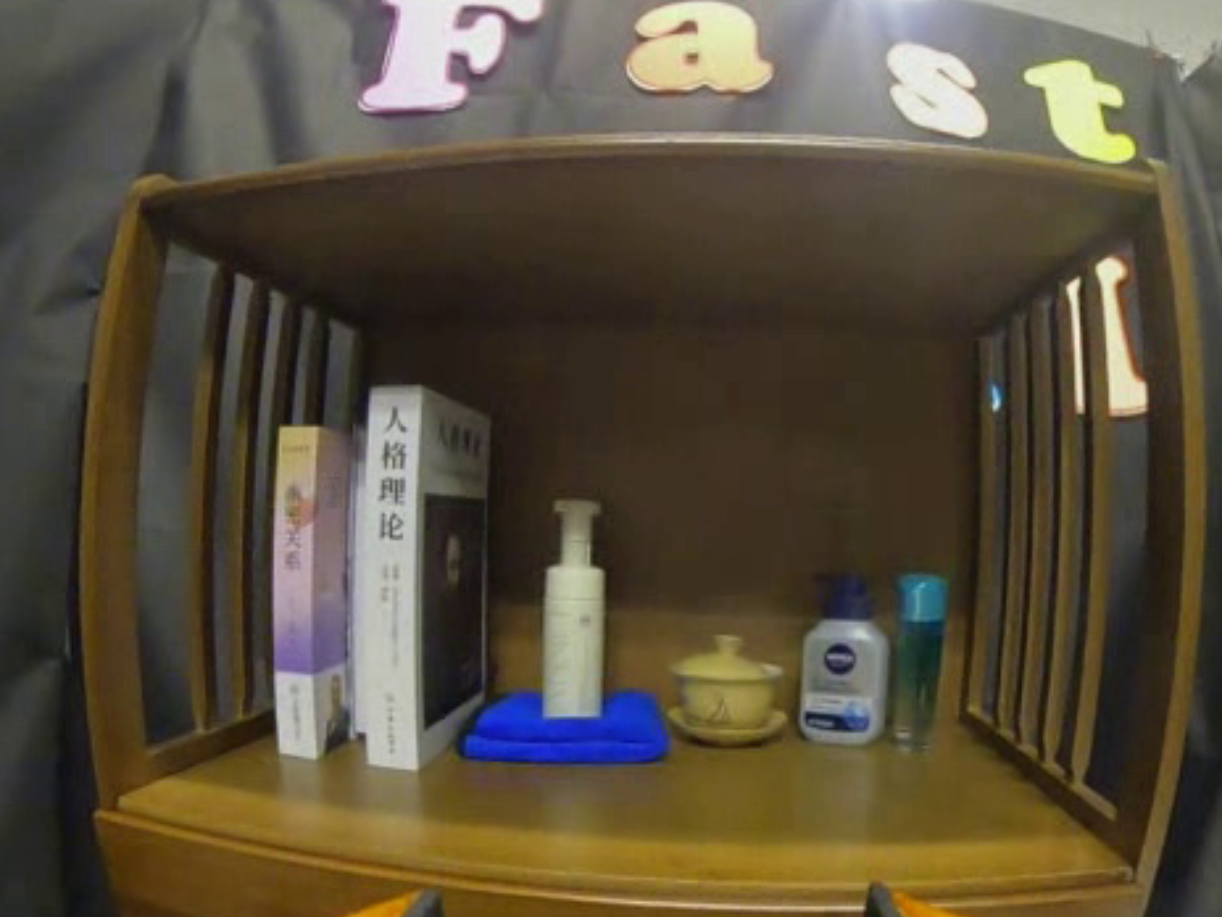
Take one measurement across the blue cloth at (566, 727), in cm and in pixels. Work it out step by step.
Real span ≈ 12.7 cm
Endpoints: (472, 727), (664, 727)
Apparent span = 664 - 472 = 192 px
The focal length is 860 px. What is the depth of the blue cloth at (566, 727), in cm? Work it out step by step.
Distance = focal length × real span / apparent span = 860 × 12.7 / 192 = 56.9 cm
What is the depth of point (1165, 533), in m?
0.359
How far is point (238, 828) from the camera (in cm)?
37.4
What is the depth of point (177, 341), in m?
0.904
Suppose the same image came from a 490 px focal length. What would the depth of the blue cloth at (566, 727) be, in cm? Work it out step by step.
Distance = focal length × real span / apparent span = 490 × 12.7 / 192 = 32.4 cm
